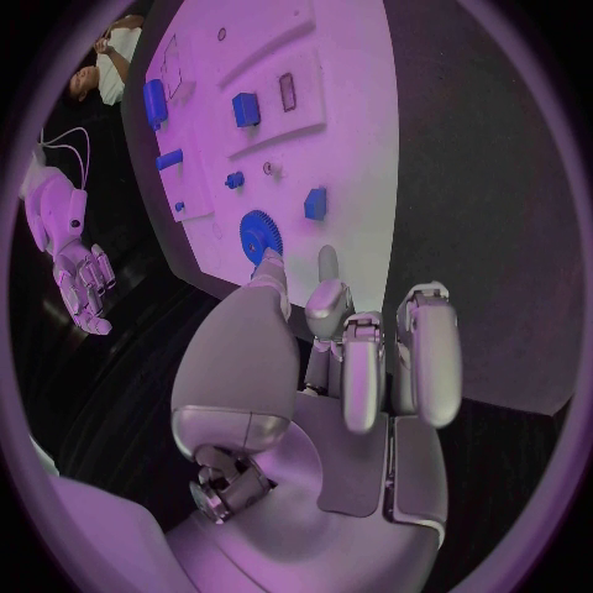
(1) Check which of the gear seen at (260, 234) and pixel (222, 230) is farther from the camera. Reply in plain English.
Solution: From the camera's viewpoint, the farther of the gear seen at (260, 234) and pixel (222, 230) is pixel (222, 230).
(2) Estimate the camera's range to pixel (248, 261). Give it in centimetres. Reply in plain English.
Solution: The z-distance from the camera to pixel (248, 261) is 23.3 cm.
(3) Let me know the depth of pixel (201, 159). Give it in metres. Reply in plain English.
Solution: From the viewpoint of this photo, pixel (201, 159) is 0.176 m away.
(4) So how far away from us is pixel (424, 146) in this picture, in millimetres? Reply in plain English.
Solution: In this image, the depth of pixel (424, 146) is roughly 77 mm.
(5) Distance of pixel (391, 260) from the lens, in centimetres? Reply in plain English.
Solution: The camera is separated from pixel (391, 260) by 13.0 cm.
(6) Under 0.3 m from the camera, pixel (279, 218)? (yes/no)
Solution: yes
